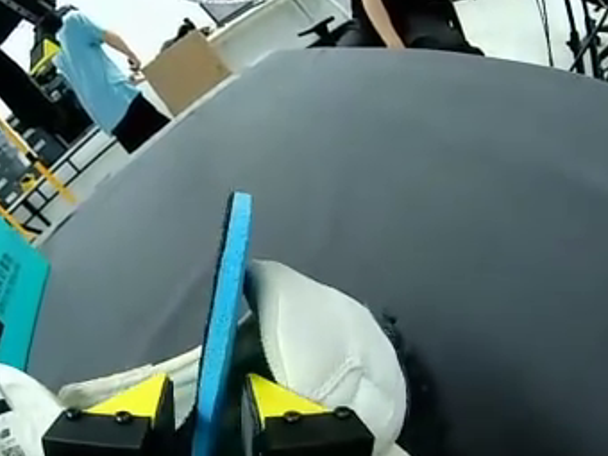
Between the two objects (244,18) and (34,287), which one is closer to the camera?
(34,287)

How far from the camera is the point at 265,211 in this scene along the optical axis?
36.5 centimetres

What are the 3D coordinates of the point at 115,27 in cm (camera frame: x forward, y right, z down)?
(241.6, -139.6, -162.1)

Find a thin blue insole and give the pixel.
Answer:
[217, 313]

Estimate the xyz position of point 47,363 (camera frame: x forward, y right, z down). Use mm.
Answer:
(350, -294, 165)

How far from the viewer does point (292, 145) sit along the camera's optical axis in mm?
441

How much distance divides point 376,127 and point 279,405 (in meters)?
0.334

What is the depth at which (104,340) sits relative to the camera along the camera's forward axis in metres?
0.332

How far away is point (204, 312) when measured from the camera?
0.299 meters

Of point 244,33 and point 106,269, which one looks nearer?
point 106,269

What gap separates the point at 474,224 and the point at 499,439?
13.7cm

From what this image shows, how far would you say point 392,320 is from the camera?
21.6 cm

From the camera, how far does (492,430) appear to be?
0.471 ft

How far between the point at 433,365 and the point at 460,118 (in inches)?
9.11

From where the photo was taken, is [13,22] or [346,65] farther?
[346,65]

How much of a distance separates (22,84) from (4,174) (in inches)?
34.50

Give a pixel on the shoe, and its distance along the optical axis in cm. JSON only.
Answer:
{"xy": [338, 354], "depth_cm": 10.5}

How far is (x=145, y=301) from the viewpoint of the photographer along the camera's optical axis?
35.2 cm

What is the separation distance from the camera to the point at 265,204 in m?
0.375
